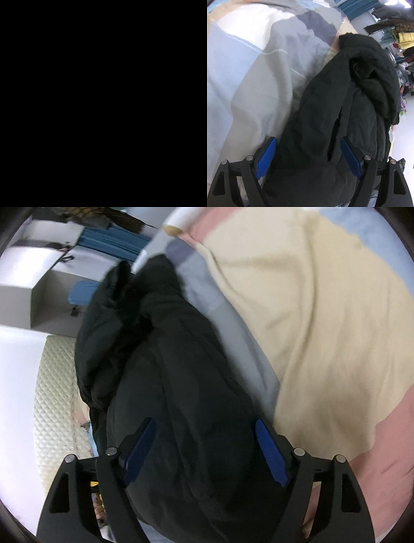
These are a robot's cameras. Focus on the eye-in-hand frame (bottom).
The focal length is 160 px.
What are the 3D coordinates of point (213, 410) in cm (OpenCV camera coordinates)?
(0.7, 2.5, 12.2)

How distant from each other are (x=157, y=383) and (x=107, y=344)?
0.13 metres

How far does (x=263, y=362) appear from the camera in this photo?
0.14 m

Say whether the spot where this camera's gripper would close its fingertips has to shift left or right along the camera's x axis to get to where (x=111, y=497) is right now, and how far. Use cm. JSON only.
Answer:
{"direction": "left", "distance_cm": 3.8}

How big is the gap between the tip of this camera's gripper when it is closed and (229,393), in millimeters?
30

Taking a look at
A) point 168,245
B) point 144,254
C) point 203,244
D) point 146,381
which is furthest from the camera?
point 144,254

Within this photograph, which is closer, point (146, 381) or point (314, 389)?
point (314, 389)

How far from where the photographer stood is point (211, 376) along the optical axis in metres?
0.14

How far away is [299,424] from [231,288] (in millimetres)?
164

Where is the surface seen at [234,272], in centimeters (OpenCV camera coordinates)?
(4.0, -13.8, 17.4)

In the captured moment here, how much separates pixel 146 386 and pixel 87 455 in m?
1.12

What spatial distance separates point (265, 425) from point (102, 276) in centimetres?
180.8

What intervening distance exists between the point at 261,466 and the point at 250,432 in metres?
0.03

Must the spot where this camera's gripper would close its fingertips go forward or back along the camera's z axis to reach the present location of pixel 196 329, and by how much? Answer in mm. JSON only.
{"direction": "forward", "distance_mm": 46}

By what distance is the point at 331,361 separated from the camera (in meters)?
0.10

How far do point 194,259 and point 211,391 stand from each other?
273mm

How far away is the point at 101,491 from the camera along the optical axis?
4.2cm

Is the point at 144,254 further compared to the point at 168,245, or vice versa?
the point at 144,254

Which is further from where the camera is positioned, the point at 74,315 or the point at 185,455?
the point at 74,315

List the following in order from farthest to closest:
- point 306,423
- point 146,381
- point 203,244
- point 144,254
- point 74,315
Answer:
point 74,315, point 144,254, point 203,244, point 146,381, point 306,423

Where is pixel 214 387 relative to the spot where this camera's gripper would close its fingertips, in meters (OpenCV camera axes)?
(0.007, -0.028, 0.003)

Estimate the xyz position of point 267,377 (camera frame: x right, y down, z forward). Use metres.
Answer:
(0.057, 0.000, 0.139)

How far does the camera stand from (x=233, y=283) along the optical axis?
0.17 m

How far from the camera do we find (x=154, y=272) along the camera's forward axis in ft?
0.74

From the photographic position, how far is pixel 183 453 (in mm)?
122

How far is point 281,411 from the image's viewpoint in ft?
0.40

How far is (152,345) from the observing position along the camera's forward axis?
0.733 ft
